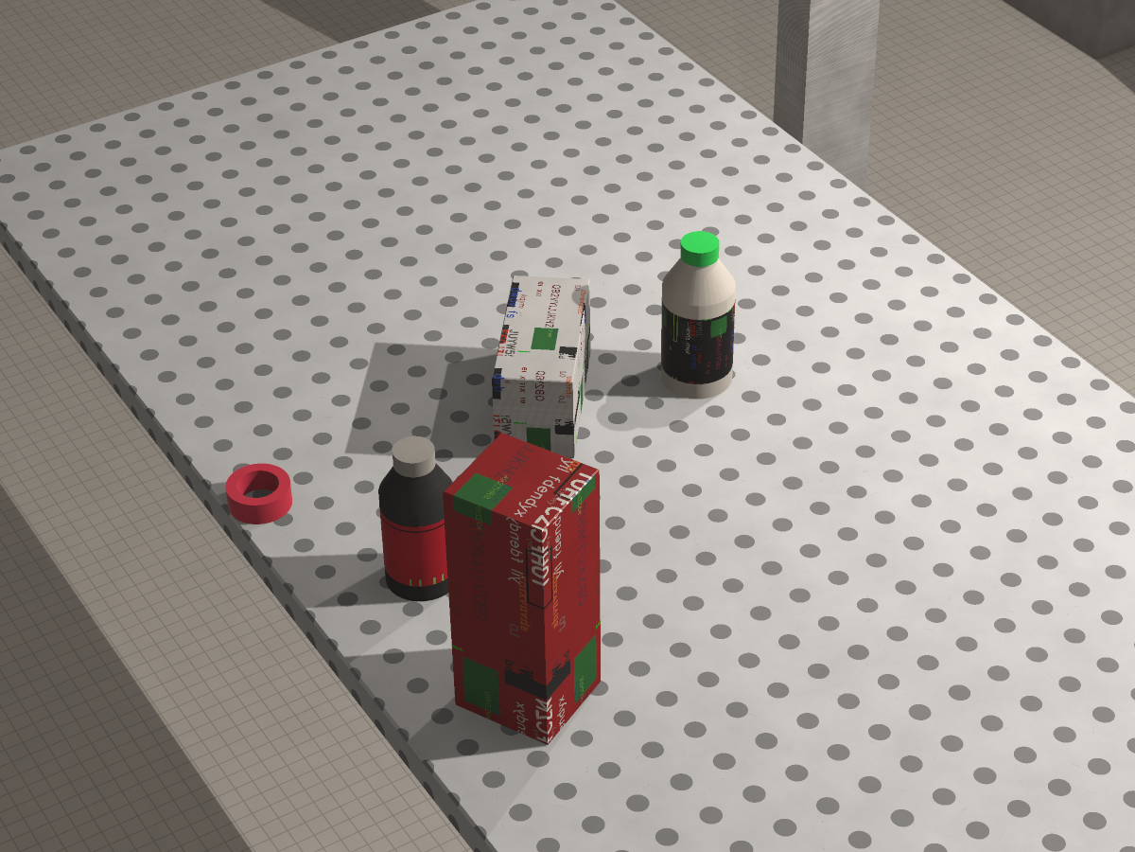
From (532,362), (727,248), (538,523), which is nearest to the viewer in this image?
(538,523)

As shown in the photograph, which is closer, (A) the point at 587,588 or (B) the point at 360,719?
(A) the point at 587,588

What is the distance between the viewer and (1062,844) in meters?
1.574

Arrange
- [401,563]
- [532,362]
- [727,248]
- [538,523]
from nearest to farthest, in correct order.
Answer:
[538,523] → [401,563] → [532,362] → [727,248]

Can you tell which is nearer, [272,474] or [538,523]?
[538,523]

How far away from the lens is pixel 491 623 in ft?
5.269

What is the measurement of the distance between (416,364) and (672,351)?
0.215 meters

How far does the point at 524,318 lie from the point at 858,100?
4.672 feet

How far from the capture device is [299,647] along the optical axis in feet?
9.208

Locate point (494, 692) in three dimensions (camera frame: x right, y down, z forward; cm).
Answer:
(-5.0, 18.1, 164.7)

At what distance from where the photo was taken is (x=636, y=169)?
2202 millimetres

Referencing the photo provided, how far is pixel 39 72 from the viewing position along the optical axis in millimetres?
3819

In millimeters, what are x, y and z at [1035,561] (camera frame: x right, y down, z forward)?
(345, 100, 1786)

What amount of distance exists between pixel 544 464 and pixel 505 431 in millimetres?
300

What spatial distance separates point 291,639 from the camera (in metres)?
2.816

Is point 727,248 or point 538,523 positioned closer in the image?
point 538,523

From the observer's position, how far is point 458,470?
6.156ft

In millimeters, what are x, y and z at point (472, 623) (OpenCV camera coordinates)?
(-63, 132, 1617)

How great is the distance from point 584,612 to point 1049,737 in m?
0.329

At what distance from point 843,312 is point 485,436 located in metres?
0.336

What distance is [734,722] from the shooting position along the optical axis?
1.663 m

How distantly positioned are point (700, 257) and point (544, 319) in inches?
5.23

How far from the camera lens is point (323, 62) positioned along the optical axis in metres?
2.356
